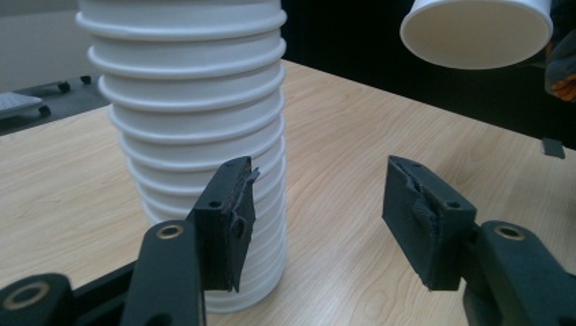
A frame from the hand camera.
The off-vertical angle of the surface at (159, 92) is 13°.
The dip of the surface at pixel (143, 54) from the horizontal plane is 78°.
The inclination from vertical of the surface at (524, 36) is 39°.
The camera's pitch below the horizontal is 37°.
